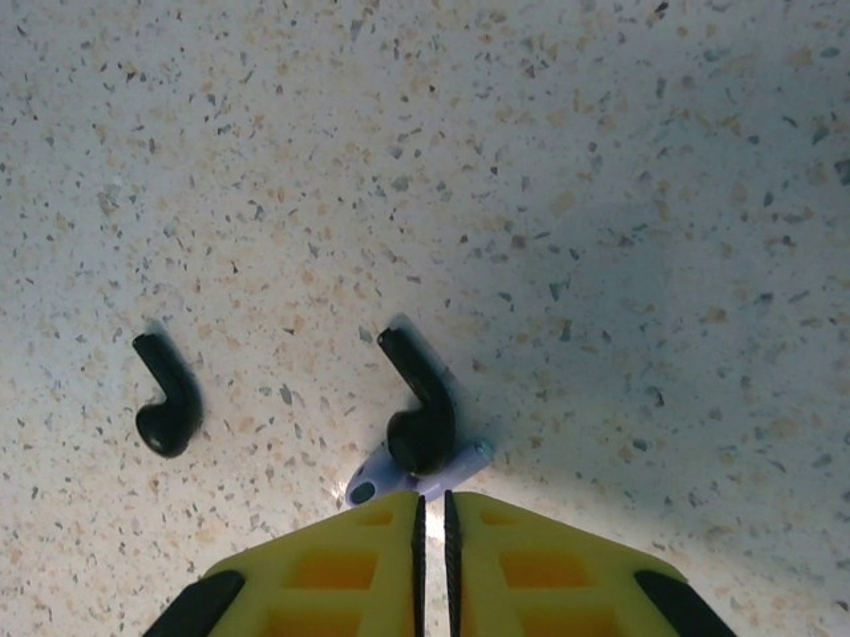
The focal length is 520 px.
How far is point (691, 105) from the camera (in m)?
0.097
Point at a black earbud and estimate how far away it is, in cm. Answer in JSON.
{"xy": [166, 425], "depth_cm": 12.8}
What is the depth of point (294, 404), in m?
0.128
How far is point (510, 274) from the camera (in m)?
0.110
